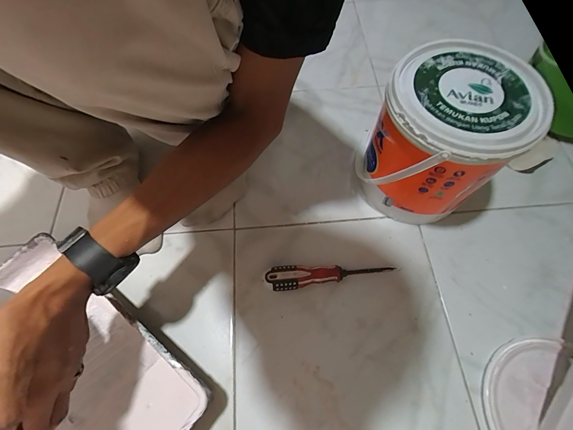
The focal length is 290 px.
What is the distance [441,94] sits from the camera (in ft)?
1.082

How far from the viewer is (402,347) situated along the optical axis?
15.52 inches

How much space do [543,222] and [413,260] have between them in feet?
0.825

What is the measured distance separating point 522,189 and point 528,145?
10.39 inches

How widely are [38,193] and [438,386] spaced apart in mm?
699

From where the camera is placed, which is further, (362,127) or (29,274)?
(362,127)

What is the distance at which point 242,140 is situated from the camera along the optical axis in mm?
302

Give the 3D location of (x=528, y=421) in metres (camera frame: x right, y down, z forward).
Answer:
(0.299, 0.255, 0.358)

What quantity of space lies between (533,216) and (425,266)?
8.45 inches

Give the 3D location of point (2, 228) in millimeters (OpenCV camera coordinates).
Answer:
(-479, 22, 487)

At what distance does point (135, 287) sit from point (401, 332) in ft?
1.279

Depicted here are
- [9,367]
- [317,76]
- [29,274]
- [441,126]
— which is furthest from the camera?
[317,76]

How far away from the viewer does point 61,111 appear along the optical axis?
1.147 ft

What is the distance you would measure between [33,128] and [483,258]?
626mm

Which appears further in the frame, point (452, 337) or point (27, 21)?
point (452, 337)

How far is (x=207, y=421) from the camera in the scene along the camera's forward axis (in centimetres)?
36.4

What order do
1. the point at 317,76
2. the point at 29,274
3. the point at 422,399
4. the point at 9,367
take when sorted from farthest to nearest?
the point at 317,76 → the point at 29,274 → the point at 422,399 → the point at 9,367

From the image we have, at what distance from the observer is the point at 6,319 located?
0.717 ft

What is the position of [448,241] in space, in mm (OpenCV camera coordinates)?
(257, 41, 459)

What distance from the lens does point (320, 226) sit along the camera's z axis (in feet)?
1.559

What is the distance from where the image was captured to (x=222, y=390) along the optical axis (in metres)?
0.378

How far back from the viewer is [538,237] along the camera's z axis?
479 millimetres

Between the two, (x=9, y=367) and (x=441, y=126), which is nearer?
(x=9, y=367)
